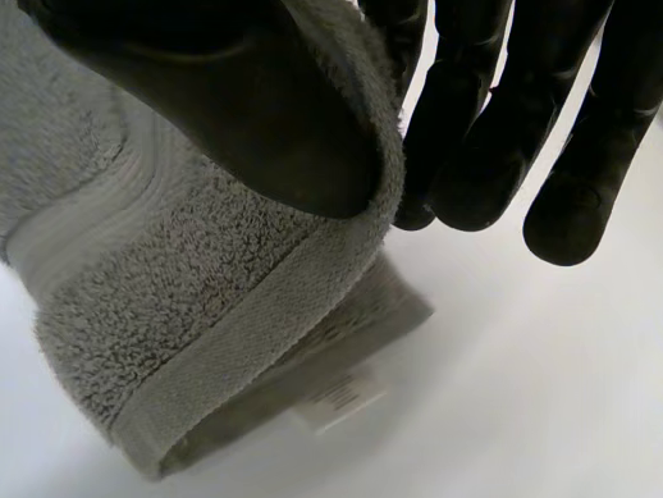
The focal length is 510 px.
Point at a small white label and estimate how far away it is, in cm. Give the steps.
Position in the image: (351, 389)
Opposite edges: (303, 419), (374, 376)
Size in the image = sqrt((374 - 303)^2 + (419 - 376)^2) = 83 px
Physical size: about 4.2 cm
Distance from the camera = focal length * physical size / size in the image = 510 * 4.2 / 83 = 25.8 cm
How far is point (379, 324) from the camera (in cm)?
27.7
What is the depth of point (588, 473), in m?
0.304
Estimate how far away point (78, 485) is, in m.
0.187
